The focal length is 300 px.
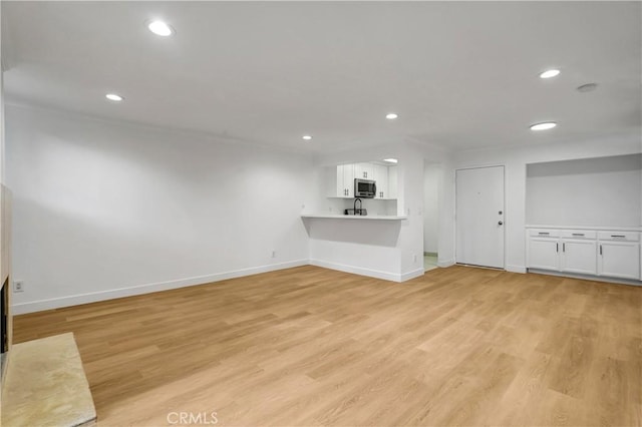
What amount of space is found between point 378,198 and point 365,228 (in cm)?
232

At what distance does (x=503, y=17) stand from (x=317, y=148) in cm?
420

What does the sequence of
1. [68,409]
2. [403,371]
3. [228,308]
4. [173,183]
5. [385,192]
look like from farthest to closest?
[385,192]
[173,183]
[228,308]
[403,371]
[68,409]

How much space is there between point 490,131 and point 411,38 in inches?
124

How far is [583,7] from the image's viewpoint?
170cm

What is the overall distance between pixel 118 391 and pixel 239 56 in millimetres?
2502

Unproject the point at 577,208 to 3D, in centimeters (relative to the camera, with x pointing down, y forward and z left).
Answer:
(-8, 528, -458)

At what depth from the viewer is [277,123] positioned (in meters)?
4.10

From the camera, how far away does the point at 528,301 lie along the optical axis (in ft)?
12.6

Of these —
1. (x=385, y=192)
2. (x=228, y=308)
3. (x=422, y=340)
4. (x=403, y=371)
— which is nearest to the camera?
(x=403, y=371)

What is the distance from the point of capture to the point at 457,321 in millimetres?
3166

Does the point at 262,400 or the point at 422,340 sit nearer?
the point at 262,400

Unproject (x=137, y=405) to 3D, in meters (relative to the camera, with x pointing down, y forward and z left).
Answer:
(1.18, 1.81, 1.12)

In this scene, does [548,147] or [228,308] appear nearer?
[228,308]

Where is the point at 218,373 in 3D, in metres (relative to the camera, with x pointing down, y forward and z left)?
(1.18, 2.18, 0.76)

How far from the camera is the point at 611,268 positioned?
15.5 ft

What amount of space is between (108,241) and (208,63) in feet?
9.53

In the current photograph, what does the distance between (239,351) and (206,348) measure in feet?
1.02

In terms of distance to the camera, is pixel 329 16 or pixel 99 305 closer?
pixel 329 16

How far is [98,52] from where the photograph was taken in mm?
2219

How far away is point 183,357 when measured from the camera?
7.93 ft

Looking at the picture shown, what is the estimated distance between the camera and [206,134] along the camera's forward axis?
4691 millimetres

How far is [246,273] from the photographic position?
5285 millimetres
